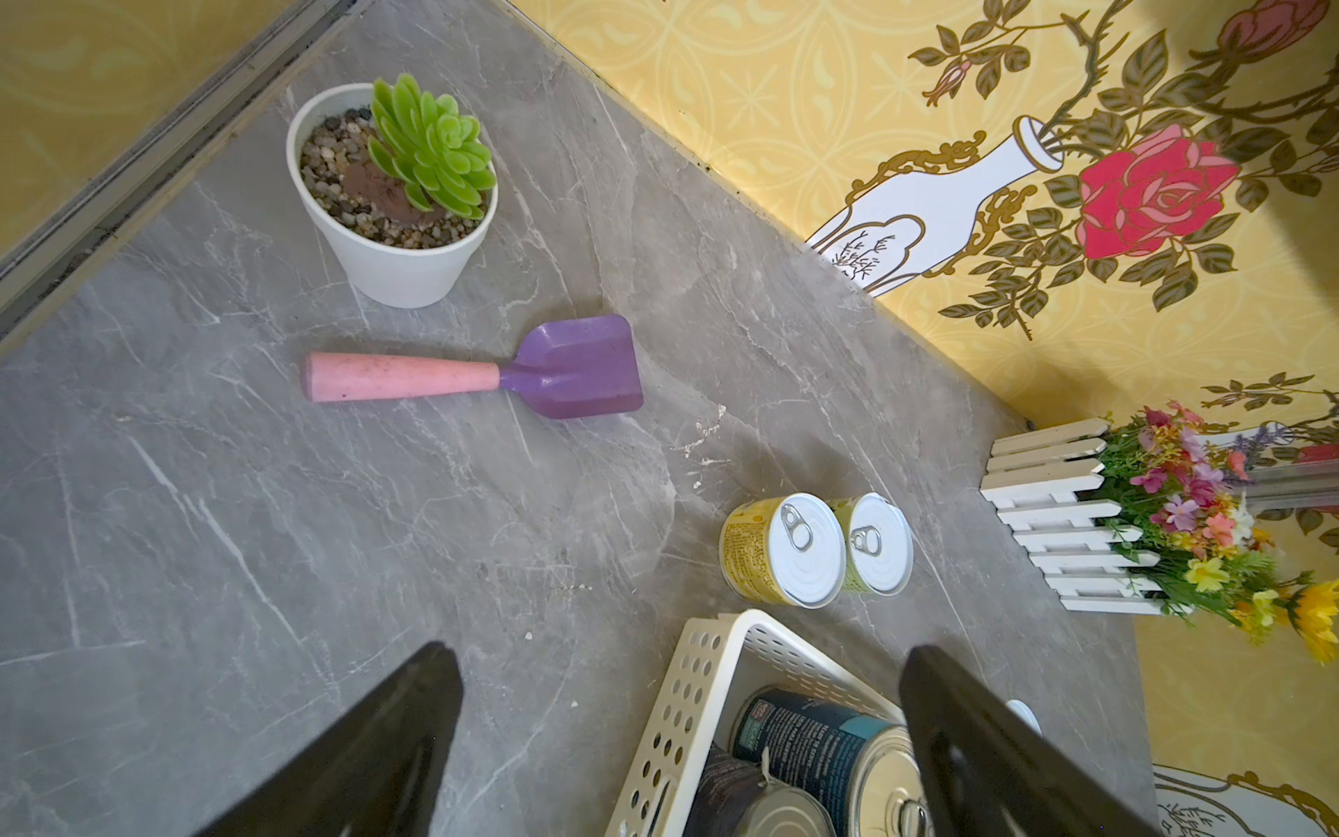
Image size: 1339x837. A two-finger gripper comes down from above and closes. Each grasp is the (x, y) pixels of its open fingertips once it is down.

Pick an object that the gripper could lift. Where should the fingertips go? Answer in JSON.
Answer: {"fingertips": [[826, 491], [847, 606]]}

